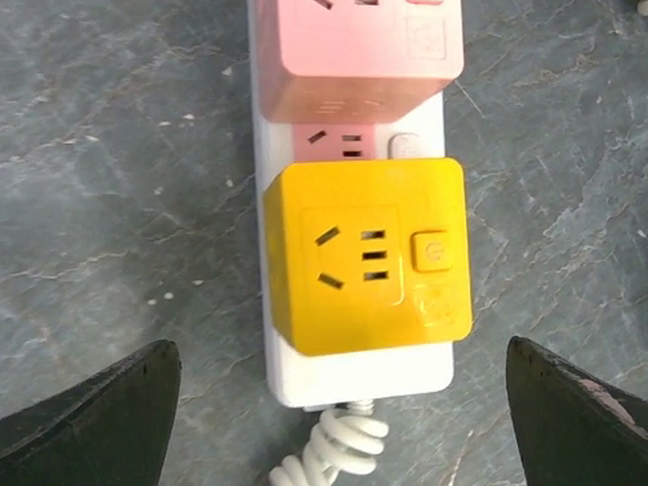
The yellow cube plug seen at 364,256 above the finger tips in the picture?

Yes.

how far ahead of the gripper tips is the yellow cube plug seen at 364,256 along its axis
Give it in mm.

37 millimetres.

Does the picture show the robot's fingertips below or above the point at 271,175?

Below.

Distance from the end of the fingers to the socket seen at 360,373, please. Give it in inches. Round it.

4 inches.

